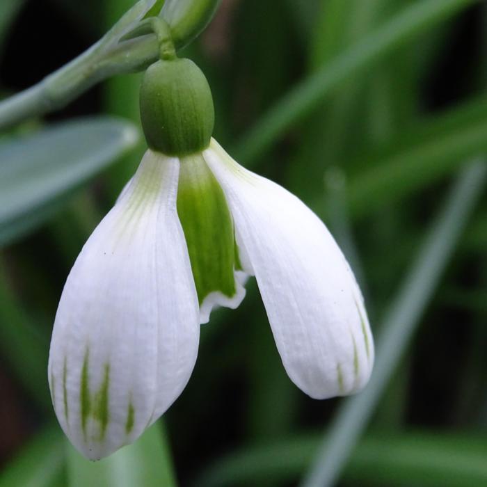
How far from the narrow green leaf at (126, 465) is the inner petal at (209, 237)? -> That's roughly 4.6 cm.
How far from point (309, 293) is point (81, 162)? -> That's roughly 6.4 cm.
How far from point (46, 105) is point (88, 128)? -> That's roughly 5.4 cm.
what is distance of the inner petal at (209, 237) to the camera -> Estimated at 9.5 cm.
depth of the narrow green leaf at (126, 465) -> Roughly 13.2 cm.
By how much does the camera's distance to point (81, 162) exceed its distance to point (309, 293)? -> 5.8 cm, approximately.
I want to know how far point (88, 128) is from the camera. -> Point (88, 128) sits about 15.4 cm away.
